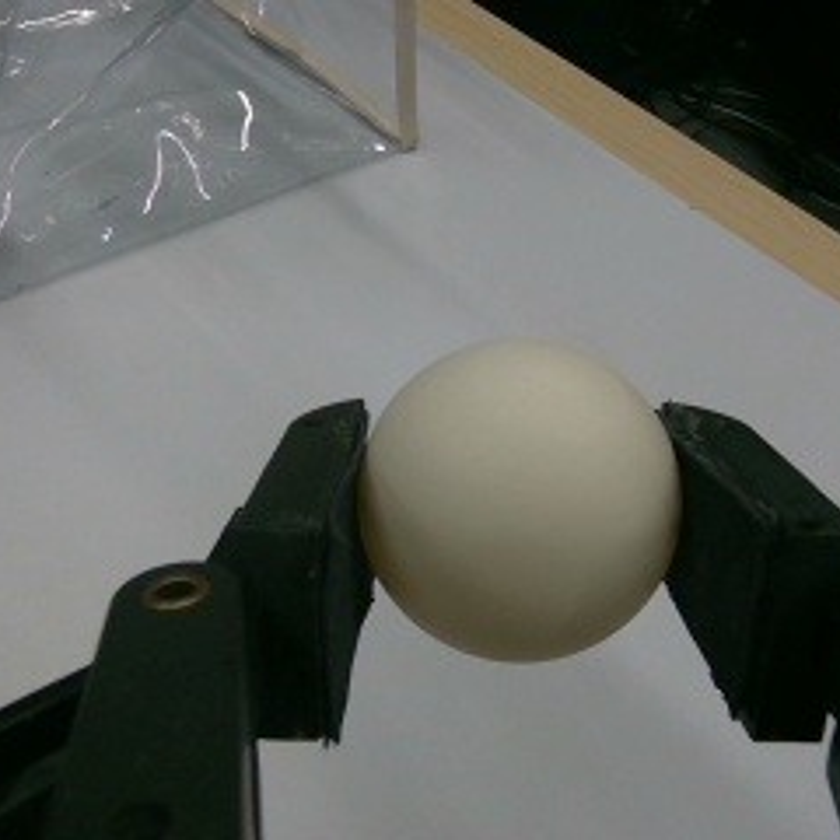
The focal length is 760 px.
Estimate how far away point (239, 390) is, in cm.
29.6
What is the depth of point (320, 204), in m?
0.37
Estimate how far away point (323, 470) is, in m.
0.09
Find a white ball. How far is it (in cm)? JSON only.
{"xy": [519, 498], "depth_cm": 8.3}
